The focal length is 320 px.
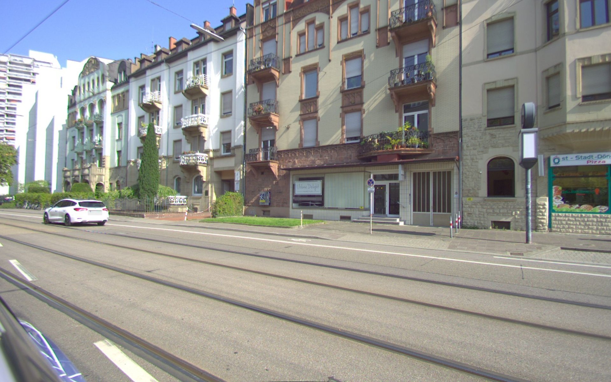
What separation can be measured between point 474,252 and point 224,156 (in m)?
21.3

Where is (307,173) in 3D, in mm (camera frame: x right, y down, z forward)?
(505, -1134, 22672)

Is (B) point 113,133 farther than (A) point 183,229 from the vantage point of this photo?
Yes

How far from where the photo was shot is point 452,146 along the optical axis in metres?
17.2

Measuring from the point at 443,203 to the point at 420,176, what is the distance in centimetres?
191

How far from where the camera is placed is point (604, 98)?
13061 mm

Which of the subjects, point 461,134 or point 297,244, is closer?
point 297,244

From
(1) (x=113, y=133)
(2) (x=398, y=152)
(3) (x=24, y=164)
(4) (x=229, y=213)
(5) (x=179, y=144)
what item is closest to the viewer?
(2) (x=398, y=152)

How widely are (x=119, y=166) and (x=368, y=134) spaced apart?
1325 inches

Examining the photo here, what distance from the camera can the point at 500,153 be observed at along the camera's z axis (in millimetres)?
15912

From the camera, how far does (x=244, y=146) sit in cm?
2671

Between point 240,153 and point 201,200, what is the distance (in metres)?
6.13

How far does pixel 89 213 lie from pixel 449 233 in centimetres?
1750

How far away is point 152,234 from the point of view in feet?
45.2

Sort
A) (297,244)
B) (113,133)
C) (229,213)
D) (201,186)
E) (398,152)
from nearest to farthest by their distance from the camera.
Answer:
(297,244)
(398,152)
(229,213)
(201,186)
(113,133)

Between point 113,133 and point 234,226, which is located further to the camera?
point 113,133

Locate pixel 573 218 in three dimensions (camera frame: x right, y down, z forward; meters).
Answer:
(12.10, 1.21, 14.08)

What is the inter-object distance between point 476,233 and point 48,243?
16931mm

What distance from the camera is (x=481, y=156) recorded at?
53.8 ft

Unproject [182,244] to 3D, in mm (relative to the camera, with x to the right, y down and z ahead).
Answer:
(-3883, 1746, 10424)

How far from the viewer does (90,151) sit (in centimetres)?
4357

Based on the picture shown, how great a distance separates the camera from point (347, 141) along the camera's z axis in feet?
70.7

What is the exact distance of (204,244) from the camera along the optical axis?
34.9 ft
